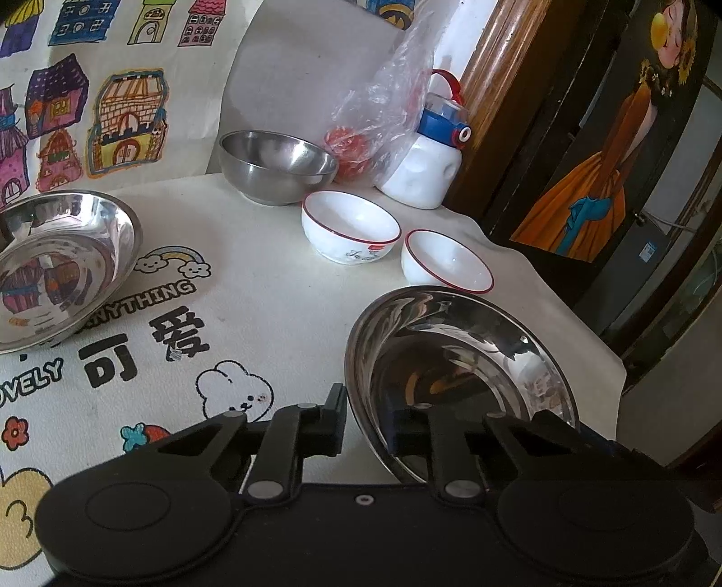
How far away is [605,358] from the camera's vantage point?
352mm

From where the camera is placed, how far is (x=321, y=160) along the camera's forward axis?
13.15 inches

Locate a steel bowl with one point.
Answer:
[275,165]

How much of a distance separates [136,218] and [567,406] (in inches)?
12.31

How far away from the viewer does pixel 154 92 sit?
216mm

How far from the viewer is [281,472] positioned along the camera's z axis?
0.214 ft

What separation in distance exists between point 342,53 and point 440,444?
1.444 feet

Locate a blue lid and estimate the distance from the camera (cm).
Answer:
(440, 128), 37.3 cm

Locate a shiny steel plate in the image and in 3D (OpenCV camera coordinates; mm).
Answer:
(451, 361), at (56, 32, 209)

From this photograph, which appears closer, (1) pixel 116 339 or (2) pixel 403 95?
(1) pixel 116 339

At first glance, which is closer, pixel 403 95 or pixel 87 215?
pixel 87 215

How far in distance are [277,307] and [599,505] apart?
20.8 centimetres

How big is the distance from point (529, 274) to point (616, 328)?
2068 millimetres

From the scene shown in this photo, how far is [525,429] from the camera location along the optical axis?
0.082 meters

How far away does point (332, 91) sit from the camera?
1.221 ft

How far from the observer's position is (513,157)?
614 mm

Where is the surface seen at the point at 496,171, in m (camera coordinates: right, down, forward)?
(0.261, -0.277, 0.590)

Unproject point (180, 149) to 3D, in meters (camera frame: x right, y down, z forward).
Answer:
(-0.186, -0.164, 0.277)

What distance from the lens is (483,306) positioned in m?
0.222

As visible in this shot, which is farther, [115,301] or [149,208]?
[149,208]
